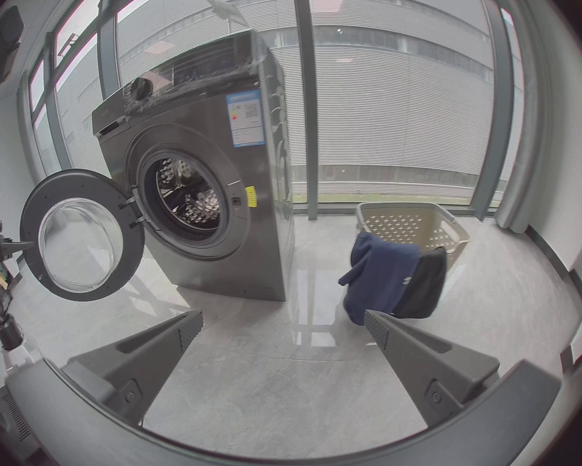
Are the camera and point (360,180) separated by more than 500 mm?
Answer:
yes
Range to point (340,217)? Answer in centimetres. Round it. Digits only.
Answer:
120
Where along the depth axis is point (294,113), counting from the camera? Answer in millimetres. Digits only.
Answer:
896
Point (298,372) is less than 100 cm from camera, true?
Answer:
yes
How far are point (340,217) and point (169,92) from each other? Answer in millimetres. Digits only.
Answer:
1141
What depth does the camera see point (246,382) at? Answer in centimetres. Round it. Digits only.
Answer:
45
